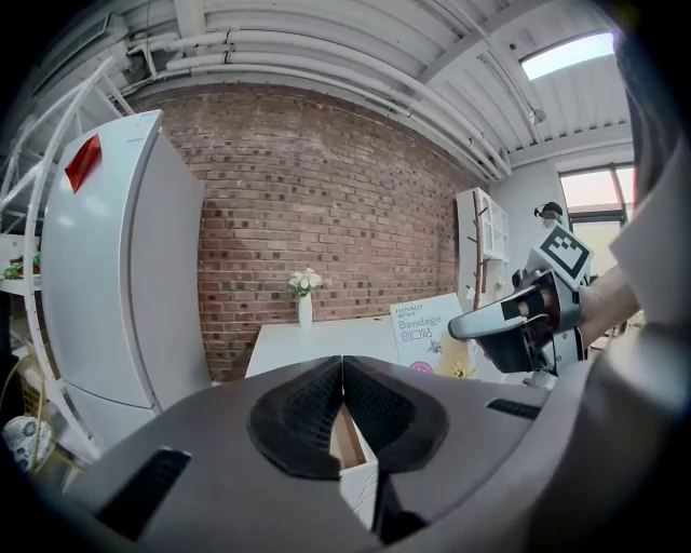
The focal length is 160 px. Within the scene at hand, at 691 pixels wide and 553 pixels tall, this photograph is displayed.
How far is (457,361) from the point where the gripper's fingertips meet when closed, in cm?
13.7

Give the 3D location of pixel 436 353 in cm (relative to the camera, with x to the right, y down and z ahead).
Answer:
(11.0, 9.0, 16.7)

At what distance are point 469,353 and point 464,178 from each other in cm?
263.0

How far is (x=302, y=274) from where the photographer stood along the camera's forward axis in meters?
0.82

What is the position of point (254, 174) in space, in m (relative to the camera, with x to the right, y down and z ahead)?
(-0.540, -0.627, 0.826)

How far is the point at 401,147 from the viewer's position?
1.26m

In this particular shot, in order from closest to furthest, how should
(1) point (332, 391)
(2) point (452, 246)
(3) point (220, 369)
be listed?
(1) point (332, 391) → (3) point (220, 369) → (2) point (452, 246)

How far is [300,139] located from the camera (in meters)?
0.92

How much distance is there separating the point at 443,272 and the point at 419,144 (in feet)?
4.60

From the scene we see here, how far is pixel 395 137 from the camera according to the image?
4.059ft

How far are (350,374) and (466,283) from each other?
1.90 meters

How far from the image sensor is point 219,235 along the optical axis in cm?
77.9

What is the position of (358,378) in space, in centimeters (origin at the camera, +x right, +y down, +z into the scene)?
(0.9, 5.9, 8.6)

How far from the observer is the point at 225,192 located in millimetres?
769

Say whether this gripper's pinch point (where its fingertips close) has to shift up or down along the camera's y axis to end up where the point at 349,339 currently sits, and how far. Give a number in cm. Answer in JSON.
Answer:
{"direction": "down", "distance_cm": 25.7}

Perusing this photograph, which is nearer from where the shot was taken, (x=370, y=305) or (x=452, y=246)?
(x=370, y=305)

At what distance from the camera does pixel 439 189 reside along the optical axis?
1.49 metres

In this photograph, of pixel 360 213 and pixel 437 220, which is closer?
pixel 360 213

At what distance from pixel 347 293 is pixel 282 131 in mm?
1222

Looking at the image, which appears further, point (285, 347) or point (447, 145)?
point (447, 145)

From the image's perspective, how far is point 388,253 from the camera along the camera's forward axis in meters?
1.22

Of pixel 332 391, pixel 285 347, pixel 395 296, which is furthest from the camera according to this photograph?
pixel 395 296

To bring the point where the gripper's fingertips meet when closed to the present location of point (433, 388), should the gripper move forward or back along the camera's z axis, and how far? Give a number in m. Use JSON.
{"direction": "back", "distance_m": 0.052}

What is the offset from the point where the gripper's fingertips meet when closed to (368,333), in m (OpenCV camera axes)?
(0.133, 0.257, 0.766)

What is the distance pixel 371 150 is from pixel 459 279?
1536mm

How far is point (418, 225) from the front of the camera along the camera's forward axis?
53.02 inches

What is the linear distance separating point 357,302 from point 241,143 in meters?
1.34
